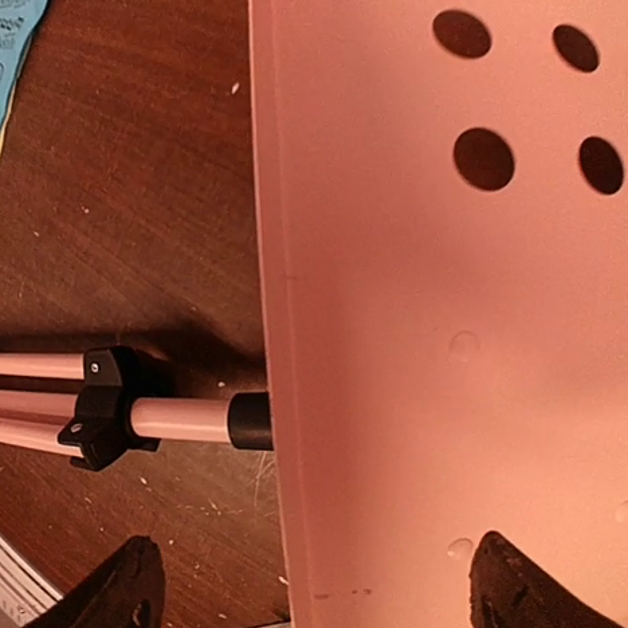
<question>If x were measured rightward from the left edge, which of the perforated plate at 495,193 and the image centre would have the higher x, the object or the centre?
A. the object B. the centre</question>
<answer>A.</answer>
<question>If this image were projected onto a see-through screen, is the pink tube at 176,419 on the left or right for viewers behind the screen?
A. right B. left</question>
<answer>A.</answer>
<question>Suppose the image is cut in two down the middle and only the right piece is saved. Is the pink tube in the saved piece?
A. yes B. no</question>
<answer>B.</answer>
